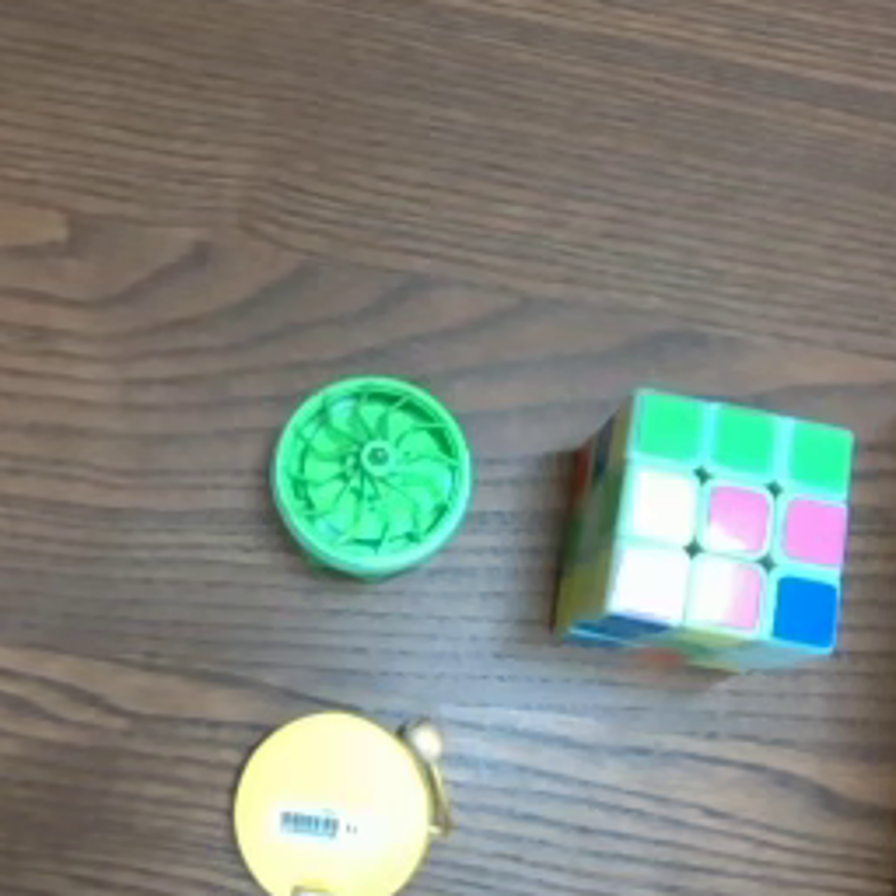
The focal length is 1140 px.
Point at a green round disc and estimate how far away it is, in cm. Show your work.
Position in the image: (372, 453)
Edges: (271, 477), (470, 477)
Apparent size = 470 - 271 = 199 px
Real size: about 5.1 cm
Distance = focal length * real size / apparent size = 1140 * 5.1 / 199 = 29.2 cm
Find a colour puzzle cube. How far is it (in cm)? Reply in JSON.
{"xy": [698, 582], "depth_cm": 26.5}
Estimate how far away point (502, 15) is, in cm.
34.6
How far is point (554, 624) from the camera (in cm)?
31.6
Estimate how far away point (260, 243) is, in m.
0.32
